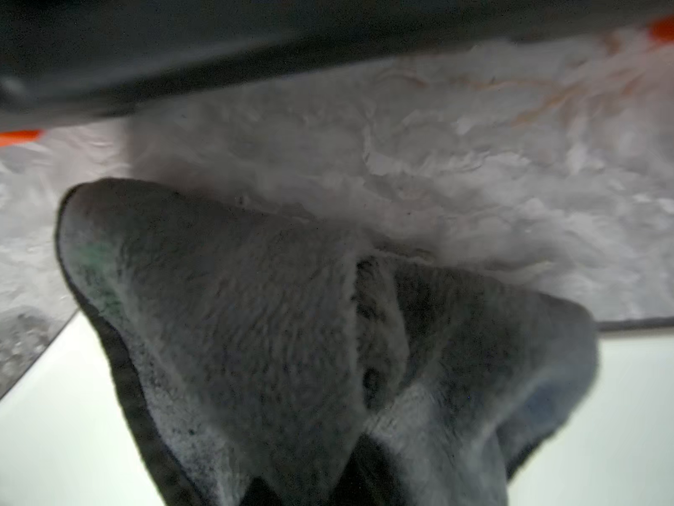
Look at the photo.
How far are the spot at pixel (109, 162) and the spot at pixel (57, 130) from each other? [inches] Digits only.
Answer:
1.1
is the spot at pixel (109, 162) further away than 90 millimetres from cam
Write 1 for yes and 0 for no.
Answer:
1
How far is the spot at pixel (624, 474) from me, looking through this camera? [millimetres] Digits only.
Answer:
122
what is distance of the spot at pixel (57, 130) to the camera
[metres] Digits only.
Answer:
0.119
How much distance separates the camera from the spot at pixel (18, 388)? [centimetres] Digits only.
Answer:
16.6
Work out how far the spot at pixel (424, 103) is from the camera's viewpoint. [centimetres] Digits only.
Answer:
10.2
